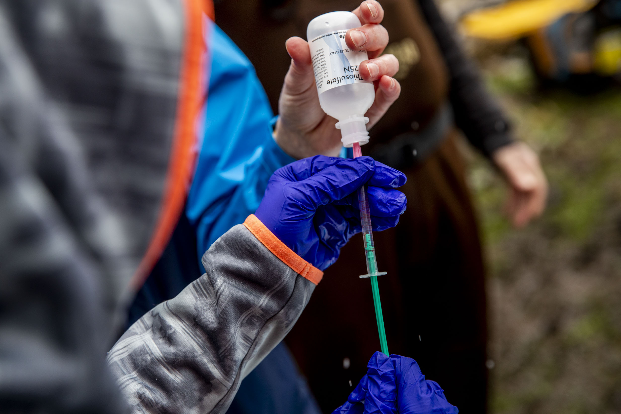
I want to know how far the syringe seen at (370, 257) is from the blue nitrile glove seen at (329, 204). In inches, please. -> 1.9
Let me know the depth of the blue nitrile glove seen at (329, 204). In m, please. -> 0.425
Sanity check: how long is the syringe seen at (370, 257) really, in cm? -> 14.9
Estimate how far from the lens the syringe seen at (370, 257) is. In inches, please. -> 16.9
